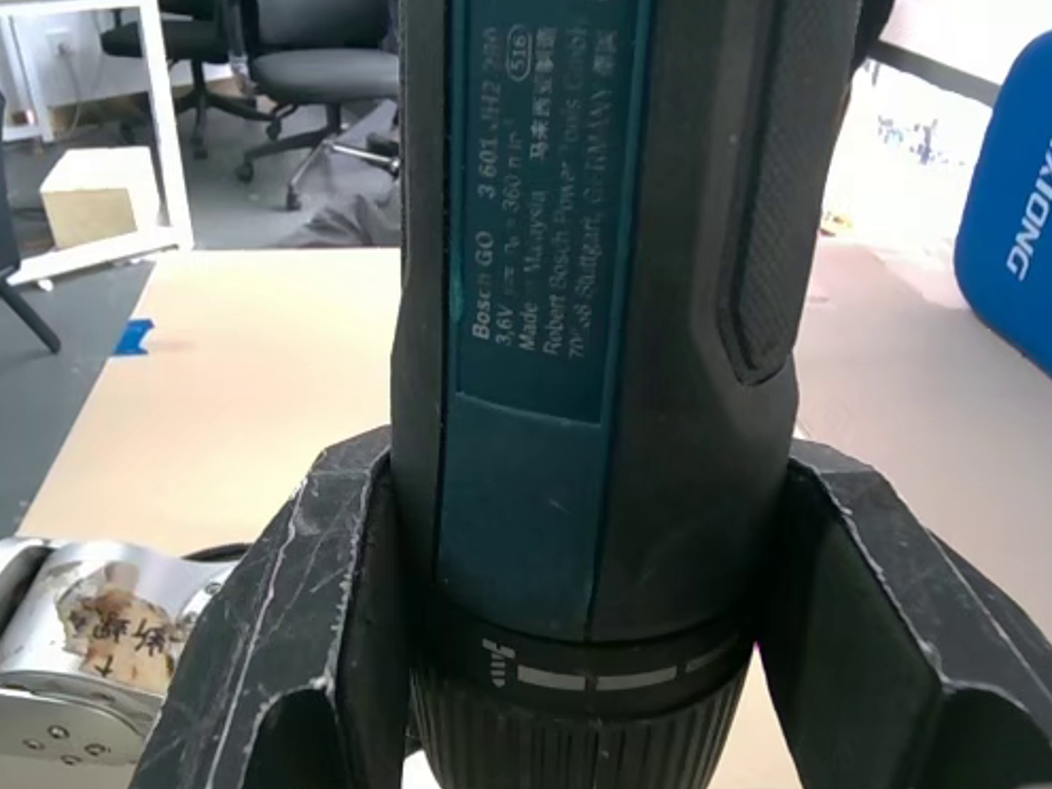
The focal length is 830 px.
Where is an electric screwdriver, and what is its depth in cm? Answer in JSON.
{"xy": [635, 18], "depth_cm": 5.5}
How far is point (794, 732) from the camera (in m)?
0.077
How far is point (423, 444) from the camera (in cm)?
7.0
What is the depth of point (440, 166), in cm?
6.2
